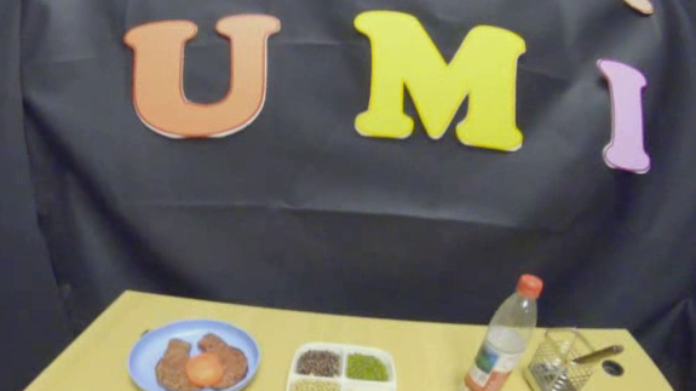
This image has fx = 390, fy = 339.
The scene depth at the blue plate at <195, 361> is 480mm.
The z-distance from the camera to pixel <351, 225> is 801mm.
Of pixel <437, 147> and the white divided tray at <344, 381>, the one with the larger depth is pixel <437, 147>.
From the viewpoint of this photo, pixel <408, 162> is 795mm away.
